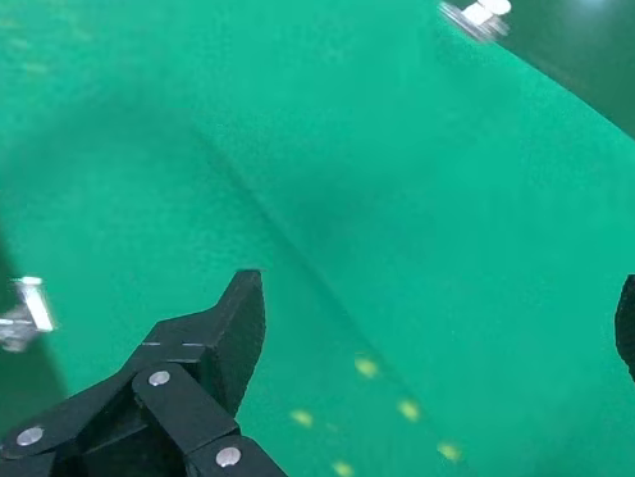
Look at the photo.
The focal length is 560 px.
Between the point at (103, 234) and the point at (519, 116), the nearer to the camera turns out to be the point at (519, 116).
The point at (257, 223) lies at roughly 641 mm from the camera.
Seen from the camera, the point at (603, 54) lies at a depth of 558 mm.
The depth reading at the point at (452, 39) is 642 mm.
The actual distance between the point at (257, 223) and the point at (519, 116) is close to 307 mm.
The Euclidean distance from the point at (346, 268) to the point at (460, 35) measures 307 mm.
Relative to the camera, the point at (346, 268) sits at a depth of 575 mm.
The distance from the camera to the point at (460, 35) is 640 mm.
